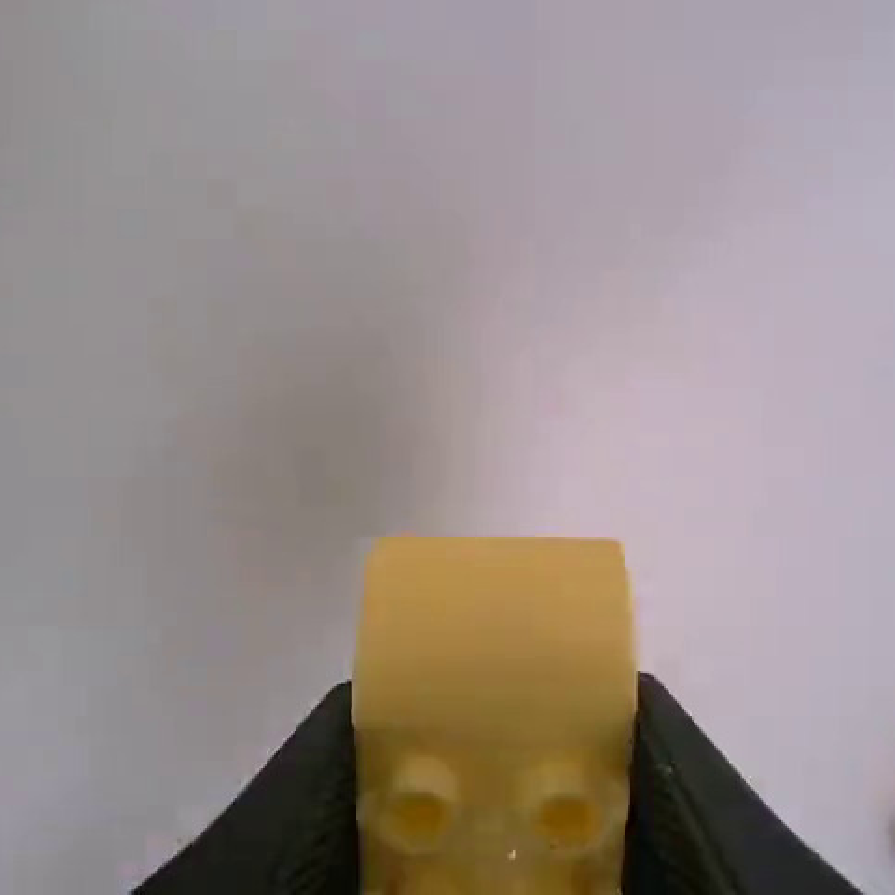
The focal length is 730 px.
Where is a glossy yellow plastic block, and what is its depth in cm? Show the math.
Position in the image: (495, 707)
Opposite edges: (355, 716), (633, 716)
Span in pixels = 633 - 355 = 278 px
Physical span ≈ 3.0 cm
Depth = focal length × physical span / span in pixels = 730 × 3.0 / 278 = 7.9 cm
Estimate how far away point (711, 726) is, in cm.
20.4
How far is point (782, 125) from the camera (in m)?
0.175
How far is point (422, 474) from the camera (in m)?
0.177
